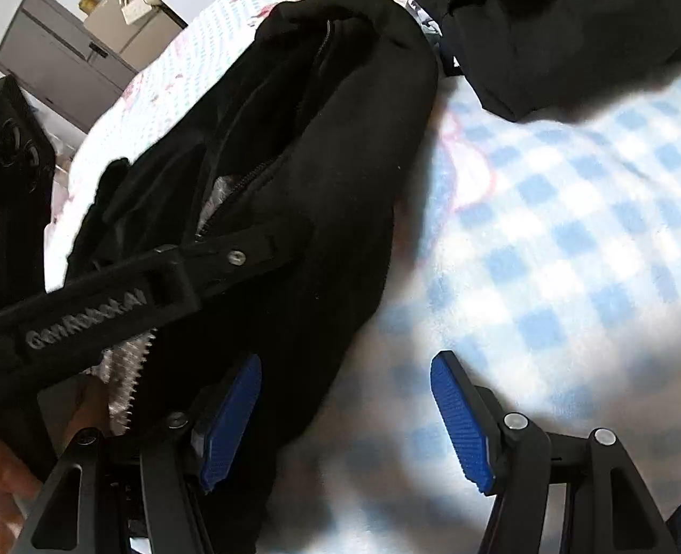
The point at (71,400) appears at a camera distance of 7.3 centimetres.
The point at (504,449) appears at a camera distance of 6.8 centimetres.
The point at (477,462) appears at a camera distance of 7.0 centimetres.
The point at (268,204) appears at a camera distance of 13.6 centimetres.
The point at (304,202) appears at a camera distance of 13.4 centimetres.
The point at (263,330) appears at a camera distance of 13.1 centimetres.
